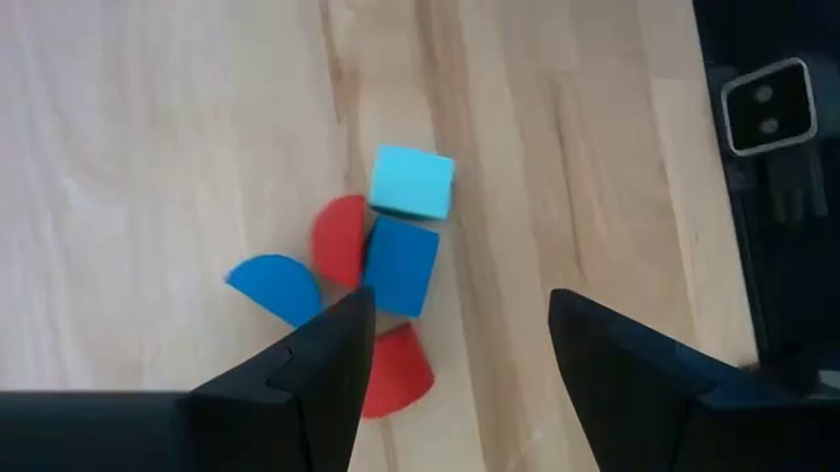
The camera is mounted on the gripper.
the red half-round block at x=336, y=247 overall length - 33 millimetres.
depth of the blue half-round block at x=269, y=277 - 162 millimetres.
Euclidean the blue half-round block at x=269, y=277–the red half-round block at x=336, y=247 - 28 millimetres.
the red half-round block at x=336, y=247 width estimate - 20 millimetres.
